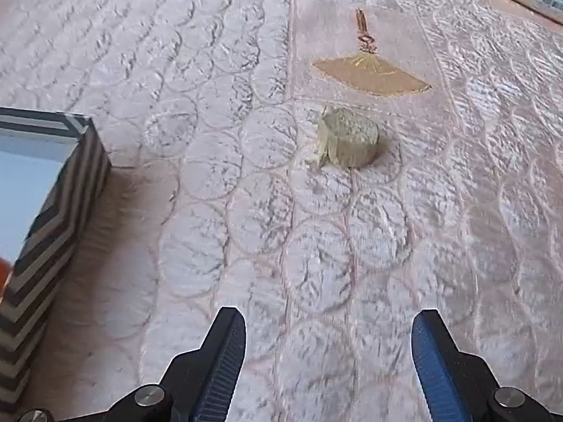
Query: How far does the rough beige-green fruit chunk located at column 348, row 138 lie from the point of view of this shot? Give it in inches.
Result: 7.6 inches
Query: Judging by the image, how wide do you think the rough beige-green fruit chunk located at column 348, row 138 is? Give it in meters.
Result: 0.030 meters
